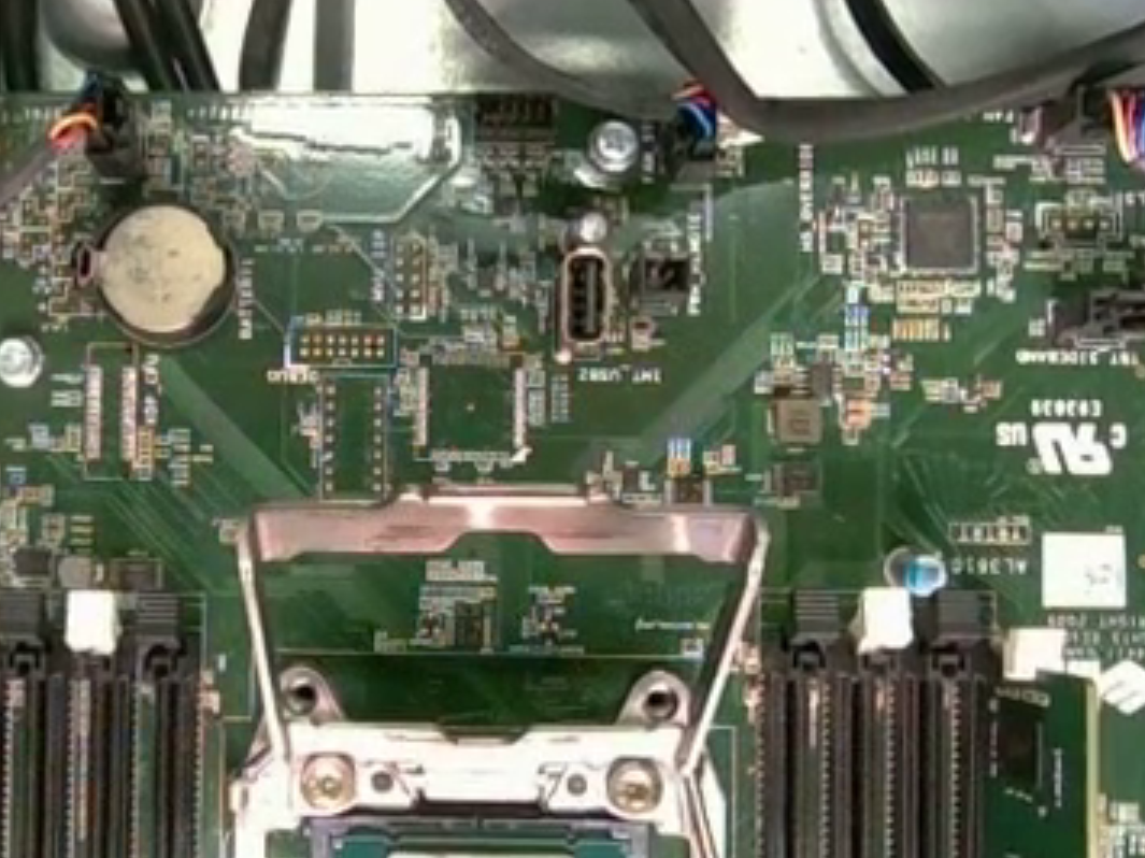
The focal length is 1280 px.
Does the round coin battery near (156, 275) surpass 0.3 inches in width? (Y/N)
Y
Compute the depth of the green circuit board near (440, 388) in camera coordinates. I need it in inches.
Its depth is about 8.0 inches.
